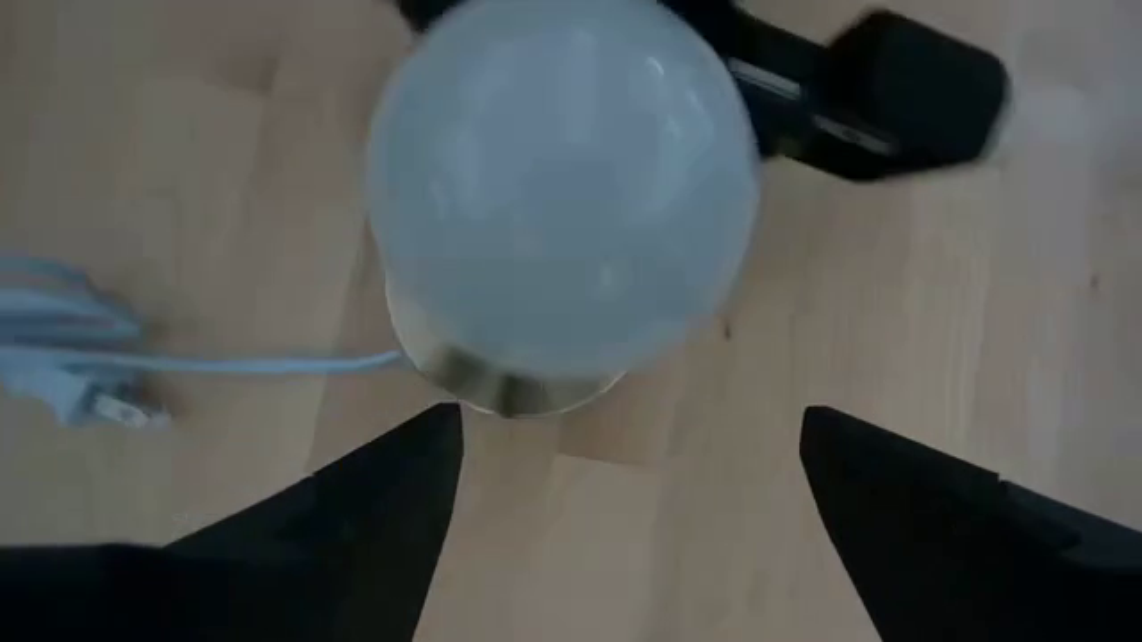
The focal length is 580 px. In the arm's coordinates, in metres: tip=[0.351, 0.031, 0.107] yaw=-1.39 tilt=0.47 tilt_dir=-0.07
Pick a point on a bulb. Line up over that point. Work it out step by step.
Bulb: at (562, 197)
Going straight down, the gripper lands at: (566, 401)
Offset right in the image: about -0.016 m
Offset up in the image: about 0.033 m
Image right, in the arm's axes = (cos(yaw), sin(yaw)) = (cos(-1.39), sin(-1.39)) = (0.180, -0.984)
Image up, in the arm's axes = (-sin(yaw), cos(yaw)) = (0.984, 0.180)
Move = offset right * image right + offset up * image up = -0.016 * (0.180, -0.984) + 0.033 * (0.984, 0.180) = (0.030, 0.022) m
New position = tip + move = (0.351, 0.031) + (0.030, 0.022) = (0.381, 0.053) m
Length of the move = sqrt(0.030^2 + 0.022^2) = 0.037 m
Lined up to begin with (within 0.02 m)? 0.037 >= 0.02, so no
